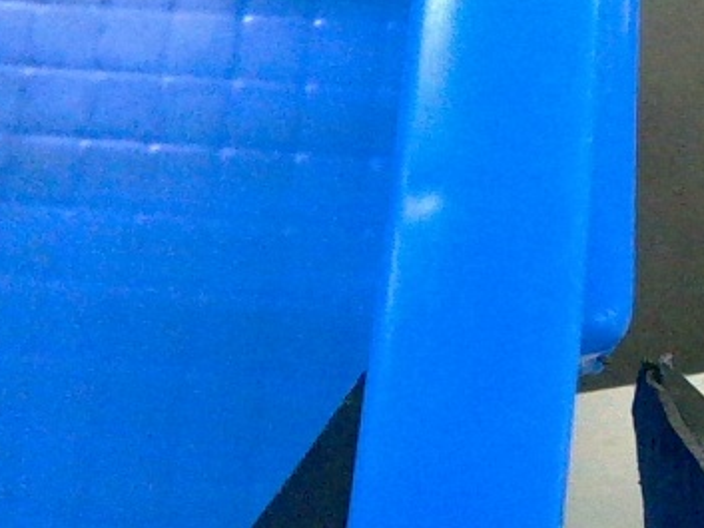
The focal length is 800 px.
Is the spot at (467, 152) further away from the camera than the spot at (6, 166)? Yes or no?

No

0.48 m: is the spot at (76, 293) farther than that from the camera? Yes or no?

No

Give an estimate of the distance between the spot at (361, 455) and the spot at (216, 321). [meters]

About 0.17 m

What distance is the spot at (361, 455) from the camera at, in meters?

About 0.07 m

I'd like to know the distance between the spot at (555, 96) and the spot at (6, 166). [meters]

About 0.22 m

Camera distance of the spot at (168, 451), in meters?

About 0.23 m

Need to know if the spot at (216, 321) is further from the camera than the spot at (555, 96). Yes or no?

Yes

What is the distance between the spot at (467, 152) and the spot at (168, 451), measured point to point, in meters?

About 0.18 m

